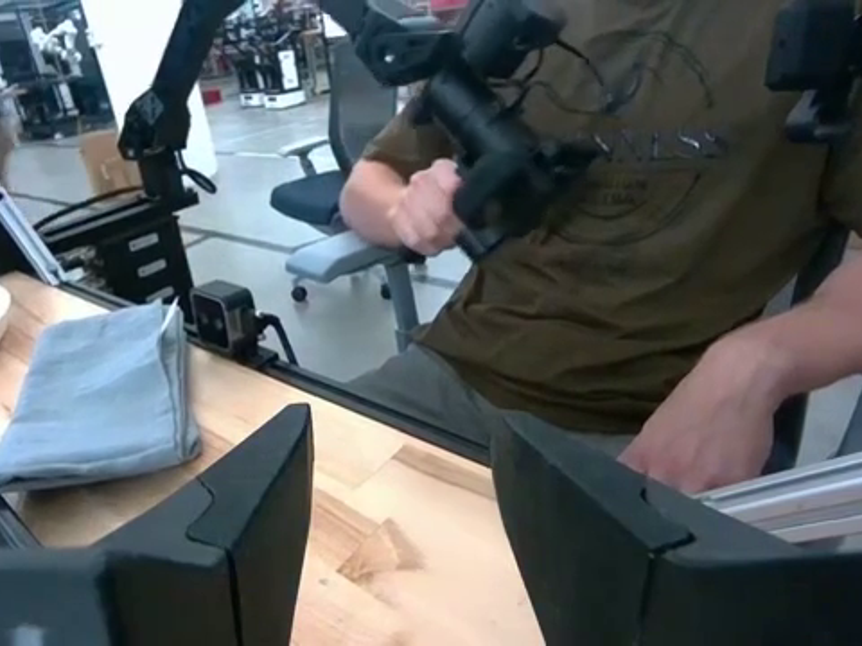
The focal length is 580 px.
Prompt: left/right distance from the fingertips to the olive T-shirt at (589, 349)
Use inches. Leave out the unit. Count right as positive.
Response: +7.6

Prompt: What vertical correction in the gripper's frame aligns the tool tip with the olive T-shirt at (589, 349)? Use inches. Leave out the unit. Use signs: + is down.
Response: +5.1

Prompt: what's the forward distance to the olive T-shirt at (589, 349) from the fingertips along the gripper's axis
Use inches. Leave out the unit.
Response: 14.2

